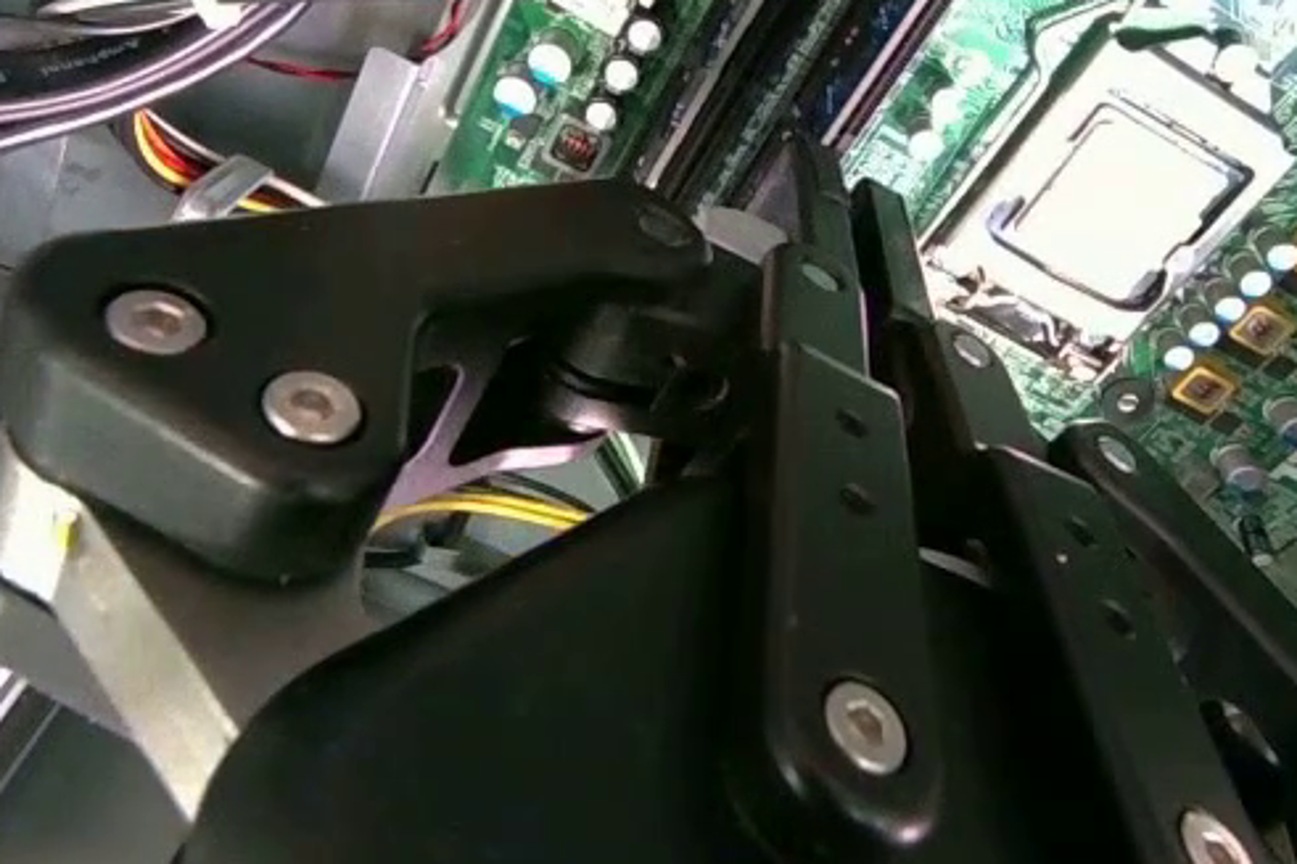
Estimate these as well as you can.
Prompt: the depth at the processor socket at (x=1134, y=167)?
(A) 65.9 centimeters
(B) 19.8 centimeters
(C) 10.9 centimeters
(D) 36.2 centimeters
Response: B

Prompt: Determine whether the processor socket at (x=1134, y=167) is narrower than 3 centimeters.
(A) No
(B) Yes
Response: A

